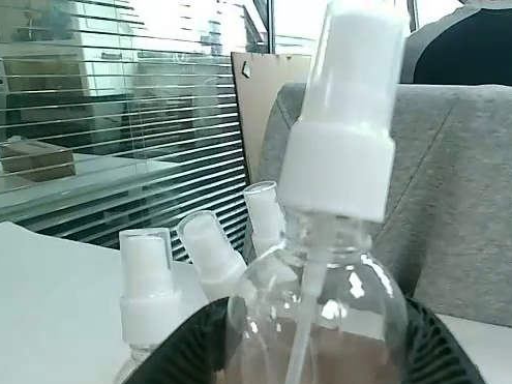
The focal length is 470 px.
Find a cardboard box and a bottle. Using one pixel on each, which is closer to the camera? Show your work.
Cardboard box: pixel (37, 160), depth ≈ 83.6 cm
Bottle: pixel (150, 302), depth ≈ 16.5 cm
Comparison: 16.5 < 83.6
Closer: bottle
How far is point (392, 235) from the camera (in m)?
0.395
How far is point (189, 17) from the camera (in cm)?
115.7
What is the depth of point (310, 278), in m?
0.104
